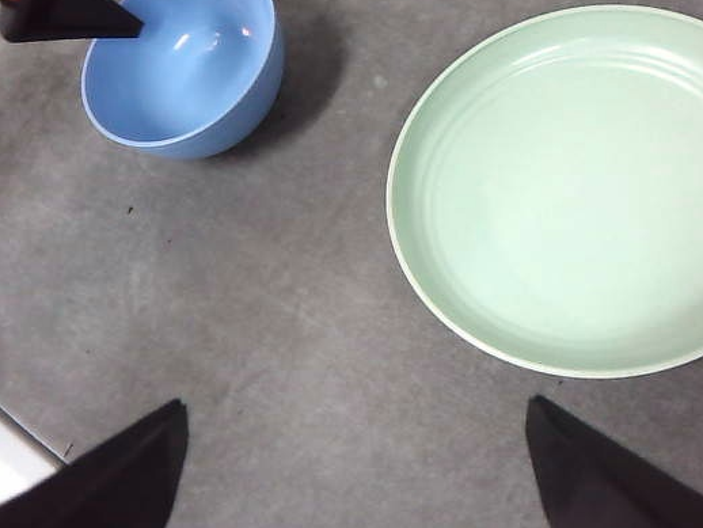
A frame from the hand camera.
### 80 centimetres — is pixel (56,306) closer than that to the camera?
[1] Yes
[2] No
[1] Yes

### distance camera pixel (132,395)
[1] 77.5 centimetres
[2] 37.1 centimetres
[2] 37.1 centimetres

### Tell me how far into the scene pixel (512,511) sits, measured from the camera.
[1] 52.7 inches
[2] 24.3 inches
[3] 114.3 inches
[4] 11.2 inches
[4] 11.2 inches

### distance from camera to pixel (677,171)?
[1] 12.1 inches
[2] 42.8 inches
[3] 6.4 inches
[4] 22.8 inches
[1] 12.1 inches

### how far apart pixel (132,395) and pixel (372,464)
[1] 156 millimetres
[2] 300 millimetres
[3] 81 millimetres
[1] 156 millimetres

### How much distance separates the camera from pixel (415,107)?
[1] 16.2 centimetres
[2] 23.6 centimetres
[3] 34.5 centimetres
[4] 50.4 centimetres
[3] 34.5 centimetres

